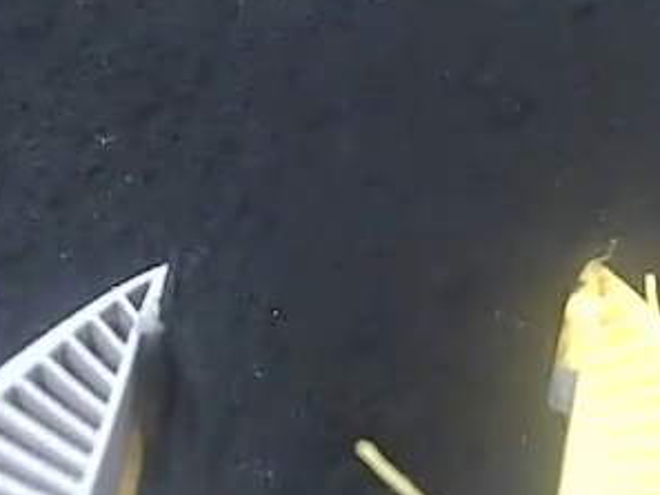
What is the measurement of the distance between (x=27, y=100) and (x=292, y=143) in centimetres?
6.0

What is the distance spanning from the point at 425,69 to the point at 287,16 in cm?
3.6

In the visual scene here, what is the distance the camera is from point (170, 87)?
23.0 cm

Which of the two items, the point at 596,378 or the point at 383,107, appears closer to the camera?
the point at 596,378

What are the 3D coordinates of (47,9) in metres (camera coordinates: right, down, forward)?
(-0.067, -0.057, 0.236)

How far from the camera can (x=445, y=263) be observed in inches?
8.53

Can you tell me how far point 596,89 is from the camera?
0.247 metres

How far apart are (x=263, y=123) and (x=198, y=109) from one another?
0.59 inches

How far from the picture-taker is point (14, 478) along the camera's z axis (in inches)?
3.73

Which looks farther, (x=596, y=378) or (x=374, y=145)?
(x=374, y=145)

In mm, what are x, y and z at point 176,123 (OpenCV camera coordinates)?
(-34, -28, 225)

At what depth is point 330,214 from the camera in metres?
0.219

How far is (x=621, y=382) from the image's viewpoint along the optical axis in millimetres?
109

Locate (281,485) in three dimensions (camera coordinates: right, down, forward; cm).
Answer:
(-0.9, 4.3, 18.9)

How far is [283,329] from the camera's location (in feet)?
0.669

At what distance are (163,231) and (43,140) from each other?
3.5 cm

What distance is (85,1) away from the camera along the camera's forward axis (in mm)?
239

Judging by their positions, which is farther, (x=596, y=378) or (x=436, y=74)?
(x=436, y=74)

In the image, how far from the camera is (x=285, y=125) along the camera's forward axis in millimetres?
229

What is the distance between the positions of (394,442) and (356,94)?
0.084 m

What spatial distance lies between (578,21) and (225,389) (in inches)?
5.28
